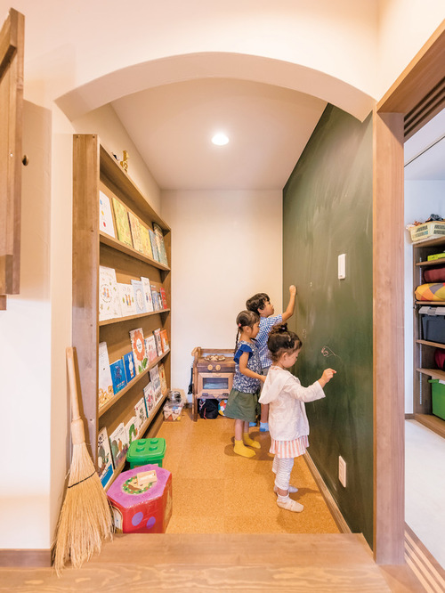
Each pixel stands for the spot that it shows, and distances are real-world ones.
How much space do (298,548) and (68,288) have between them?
1548mm

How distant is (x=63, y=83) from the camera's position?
3.96 feet

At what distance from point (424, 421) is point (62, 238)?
3441 mm

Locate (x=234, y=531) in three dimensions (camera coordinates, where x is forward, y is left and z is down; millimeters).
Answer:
(1482, -64, 1248)

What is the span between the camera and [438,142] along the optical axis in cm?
235

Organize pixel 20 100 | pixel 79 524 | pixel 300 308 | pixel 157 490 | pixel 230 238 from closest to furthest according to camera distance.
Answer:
1. pixel 20 100
2. pixel 79 524
3. pixel 157 490
4. pixel 300 308
5. pixel 230 238

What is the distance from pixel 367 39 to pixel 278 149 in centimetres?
122

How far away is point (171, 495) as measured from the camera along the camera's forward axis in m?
1.59

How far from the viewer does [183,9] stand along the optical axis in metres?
1.21

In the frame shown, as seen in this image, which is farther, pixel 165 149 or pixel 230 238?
pixel 230 238

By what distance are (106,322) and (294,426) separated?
1230 mm

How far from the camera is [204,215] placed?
3334mm

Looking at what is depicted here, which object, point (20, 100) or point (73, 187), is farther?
point (73, 187)

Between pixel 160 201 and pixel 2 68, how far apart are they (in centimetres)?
244

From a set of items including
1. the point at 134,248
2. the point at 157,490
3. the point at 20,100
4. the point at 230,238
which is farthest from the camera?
the point at 230,238

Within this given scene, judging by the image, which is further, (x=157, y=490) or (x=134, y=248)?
(x=134, y=248)

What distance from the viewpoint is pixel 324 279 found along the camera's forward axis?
1.87m

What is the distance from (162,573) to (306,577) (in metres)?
0.57

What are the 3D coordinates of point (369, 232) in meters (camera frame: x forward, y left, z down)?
(1.28, -0.68, -0.29)

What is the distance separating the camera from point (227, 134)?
7.30 ft

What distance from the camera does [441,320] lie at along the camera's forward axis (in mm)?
2764

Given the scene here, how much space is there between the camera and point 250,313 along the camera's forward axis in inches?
86.1

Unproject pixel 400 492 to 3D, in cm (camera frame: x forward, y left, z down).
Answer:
(118, -76, 83)
